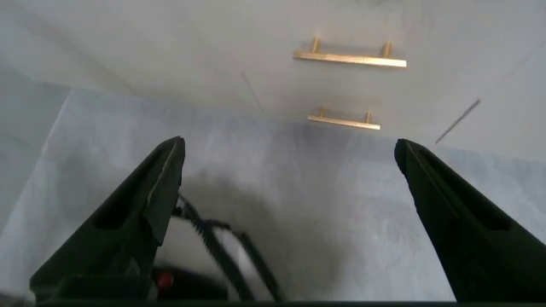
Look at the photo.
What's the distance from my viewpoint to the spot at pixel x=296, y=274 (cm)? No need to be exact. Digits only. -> 73
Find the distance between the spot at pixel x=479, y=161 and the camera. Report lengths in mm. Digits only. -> 734
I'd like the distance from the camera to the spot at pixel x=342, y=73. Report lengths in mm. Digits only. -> 443
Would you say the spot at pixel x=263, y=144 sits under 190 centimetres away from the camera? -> Yep
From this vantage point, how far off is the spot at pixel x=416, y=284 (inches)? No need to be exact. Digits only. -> 26
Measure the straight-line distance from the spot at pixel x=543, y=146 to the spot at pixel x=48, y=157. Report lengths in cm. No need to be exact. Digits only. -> 142
